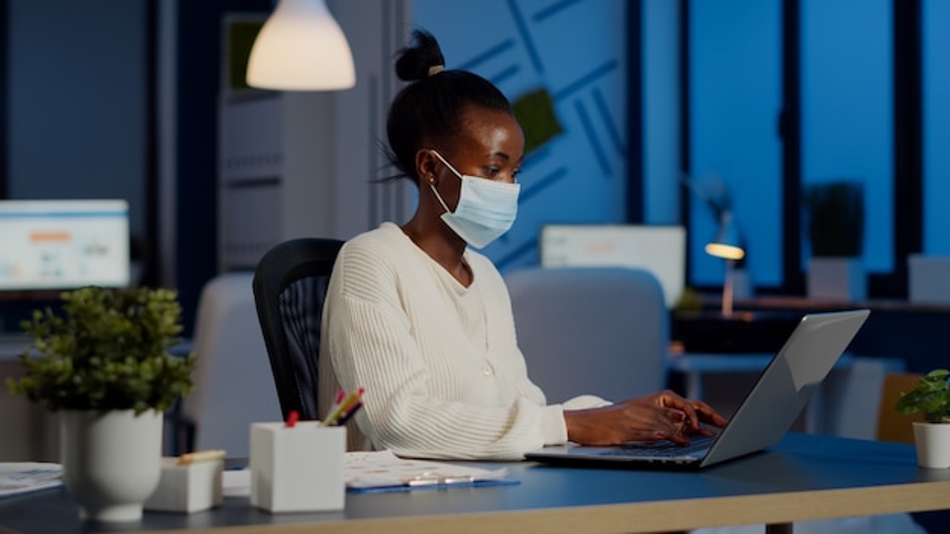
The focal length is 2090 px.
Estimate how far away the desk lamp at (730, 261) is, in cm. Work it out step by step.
Edge pixels: (729, 211), (725, 317)
Real size across the view ≈ 39.1 cm
Size in pixels = √((729 − 725)² + (317 − 211)²) = 106 px
Depth = focal length × real size / size in pixels = 2090 × 39.1 / 106 = 770.9 cm
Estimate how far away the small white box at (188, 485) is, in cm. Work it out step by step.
Edge pixels: (146, 501), (221, 501)
Real size across the view ≈ 8.1 cm
Size in pixels = 221 − 146 = 75 px
Depth = focal length × real size / size in pixels = 2090 × 8.1 / 75 = 225.7 cm
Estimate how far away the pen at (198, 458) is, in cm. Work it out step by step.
Edge pixels: (177, 461), (225, 452)
Real size across the view ≈ 5.4 cm
Size in pixels = √((225 − 177)² + (461 − 452)²) = 49 px
Depth = focal length × real size / size in pixels = 2090 × 5.4 / 49 = 230.3 cm
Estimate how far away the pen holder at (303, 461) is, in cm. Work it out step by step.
Edge pixels: (249, 467), (344, 467)
Real size across the view ≈ 10.3 cm
Size in pixels = 344 − 249 = 95 px
Depth = focal length × real size / size in pixels = 2090 × 10.3 / 95 = 226.6 cm
